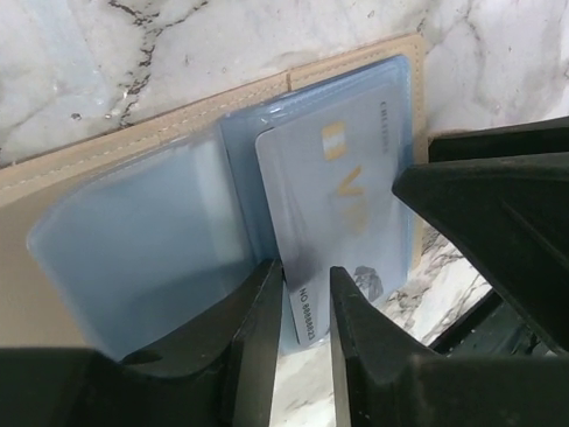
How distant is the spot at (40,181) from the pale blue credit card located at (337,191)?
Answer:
8.5 cm.
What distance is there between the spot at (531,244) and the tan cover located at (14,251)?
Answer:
14.2 cm.
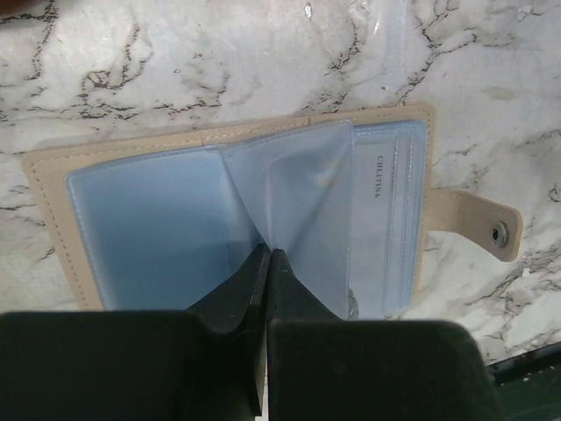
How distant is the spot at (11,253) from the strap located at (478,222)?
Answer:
18.6 cm.
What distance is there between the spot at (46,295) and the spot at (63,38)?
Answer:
9.5 cm.
